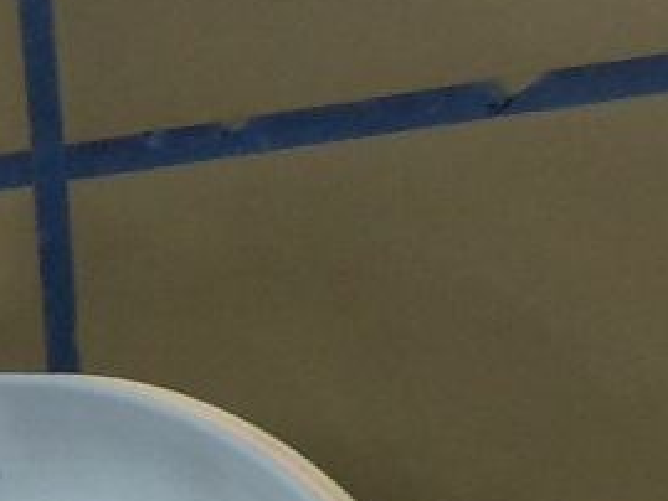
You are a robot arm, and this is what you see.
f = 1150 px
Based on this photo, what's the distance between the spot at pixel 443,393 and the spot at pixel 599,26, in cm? 10.2 centimeters
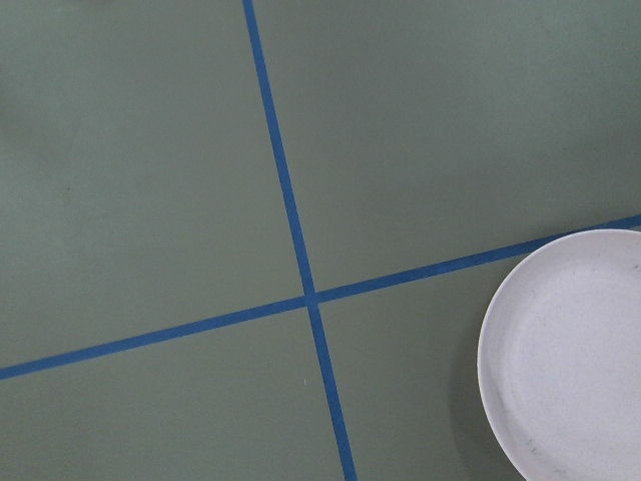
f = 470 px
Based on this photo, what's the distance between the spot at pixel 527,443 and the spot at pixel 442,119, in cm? 29.0 centimeters
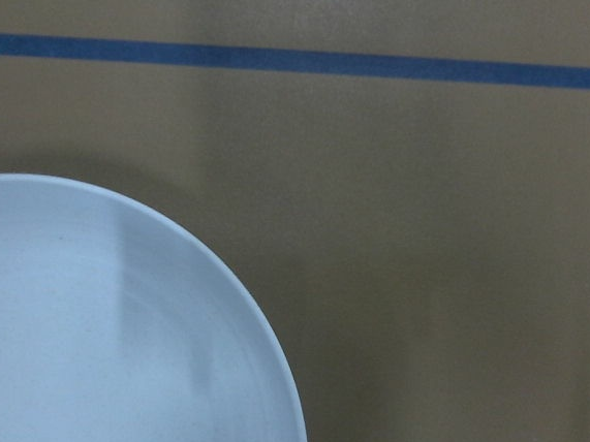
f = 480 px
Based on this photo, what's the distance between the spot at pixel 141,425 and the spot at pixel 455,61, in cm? 21.4 centimeters
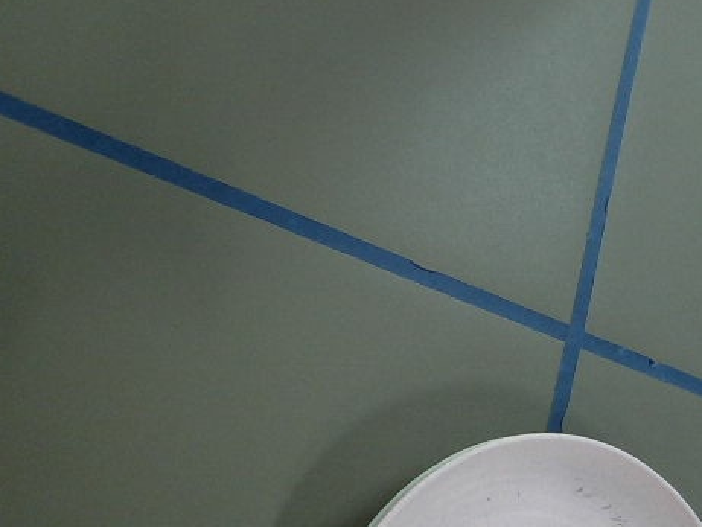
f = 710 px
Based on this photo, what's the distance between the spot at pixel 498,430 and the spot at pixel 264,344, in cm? 12.9 centimeters
